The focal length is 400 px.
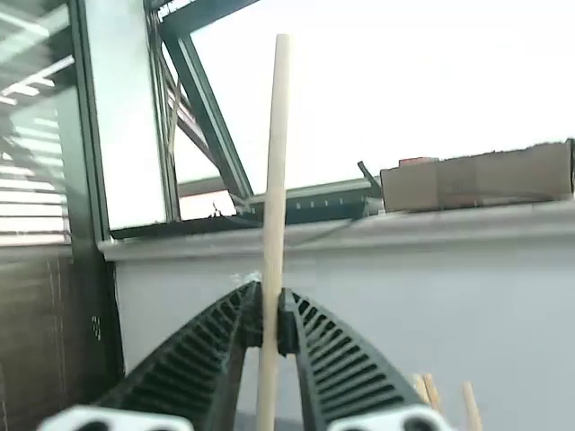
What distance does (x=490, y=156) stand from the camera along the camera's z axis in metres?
0.396

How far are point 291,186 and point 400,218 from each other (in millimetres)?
605

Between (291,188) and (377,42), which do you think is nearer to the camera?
(377,42)

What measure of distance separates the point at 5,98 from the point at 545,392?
34.97 inches

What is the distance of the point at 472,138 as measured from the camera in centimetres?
79.2

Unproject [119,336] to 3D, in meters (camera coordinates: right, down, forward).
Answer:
(-0.345, 0.232, 0.784)

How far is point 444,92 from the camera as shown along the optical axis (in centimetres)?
78.2

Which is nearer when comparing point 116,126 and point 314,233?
point 314,233

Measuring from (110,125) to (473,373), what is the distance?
2.544ft

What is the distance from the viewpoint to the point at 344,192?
0.945 meters

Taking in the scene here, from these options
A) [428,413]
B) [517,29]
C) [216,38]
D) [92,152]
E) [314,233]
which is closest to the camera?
[428,413]

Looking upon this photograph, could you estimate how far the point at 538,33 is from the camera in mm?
683

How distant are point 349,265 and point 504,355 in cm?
19.6

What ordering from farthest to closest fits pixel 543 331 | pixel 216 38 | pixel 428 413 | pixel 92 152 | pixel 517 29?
pixel 216 38
pixel 92 152
pixel 517 29
pixel 543 331
pixel 428 413

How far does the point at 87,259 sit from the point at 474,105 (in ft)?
2.565

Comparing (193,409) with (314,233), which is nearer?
(193,409)

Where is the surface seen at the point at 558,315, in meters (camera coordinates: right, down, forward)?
(0.260, 0.099, 0.406)

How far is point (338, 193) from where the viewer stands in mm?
955

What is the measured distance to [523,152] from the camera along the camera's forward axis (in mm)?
379

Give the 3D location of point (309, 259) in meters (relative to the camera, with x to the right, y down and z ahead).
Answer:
(0.015, 0.058, 0.546)

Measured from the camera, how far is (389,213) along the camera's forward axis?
46.7 cm

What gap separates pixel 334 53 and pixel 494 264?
584mm

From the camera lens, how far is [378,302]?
0.501 m
